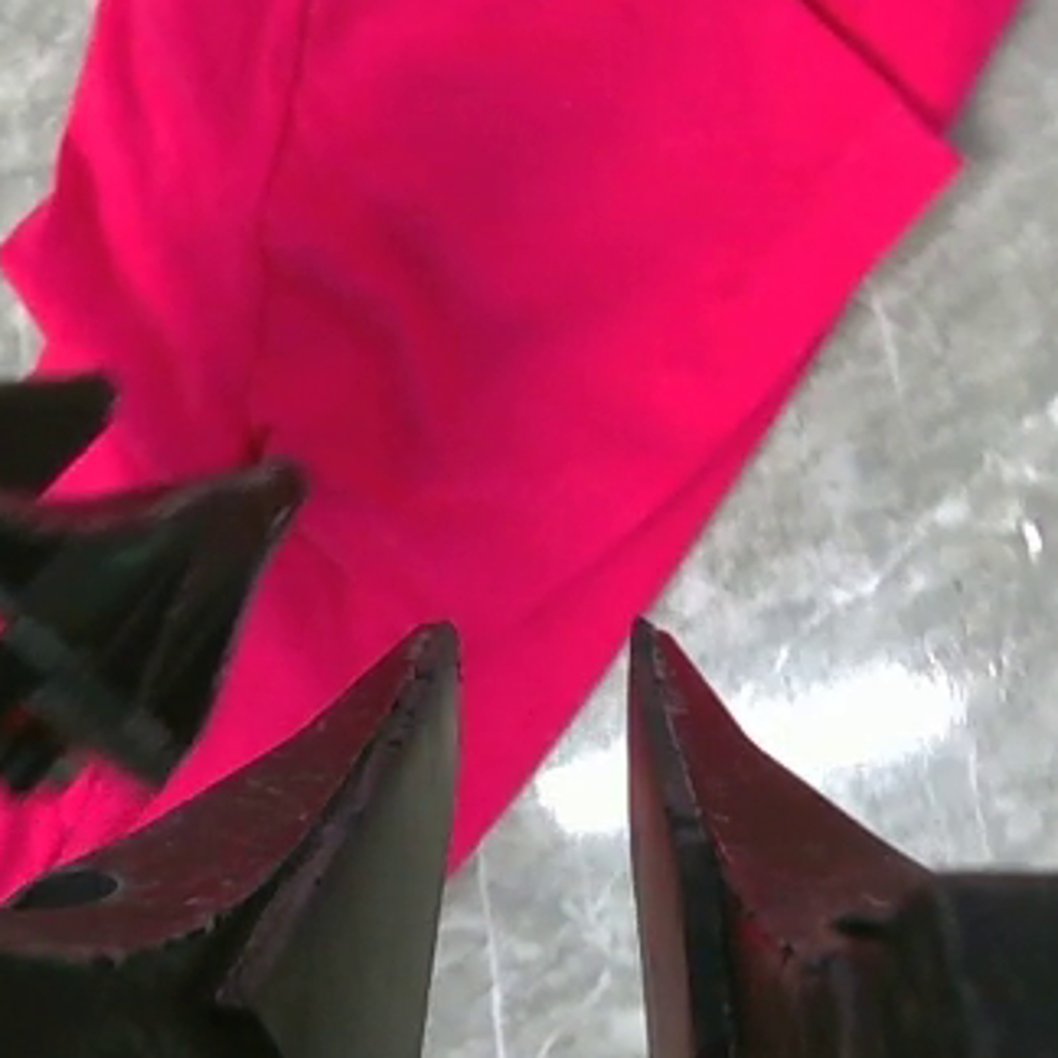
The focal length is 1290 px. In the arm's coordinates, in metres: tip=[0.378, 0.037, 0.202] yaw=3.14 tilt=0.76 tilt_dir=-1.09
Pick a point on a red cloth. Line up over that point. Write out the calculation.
Red cloth: at (533, 63)
Spot straight below the gripper: (878, 423)
Error right in the picture ≈ -0.089 m
Error up in the picture ≈ 0.088 m
Picture right, in the arm's axes = (cos(yaw), sin(yaw)) = (cos(3.14), sin(3.14)) = (-1.000, 0.002)
Picture up, in the arm's axes = (-sin(yaw), cos(yaw)) = (-0.002, -1.000)
Move = error right × picture right + error up × picture up = -0.089 × (-1.000, 0.002) + 0.088 × (-0.002, -1.000) = (0.089, -0.088) m
Target = tip + move = (0.378, 0.037) + (0.089, -0.088) = (0.467, -0.051) m
Distance to move = √(0.089² + (-0.088)²) = 0.125 m
Lined up before the move (within 0.02 m)? 0.125 ≥ 0.02, so no
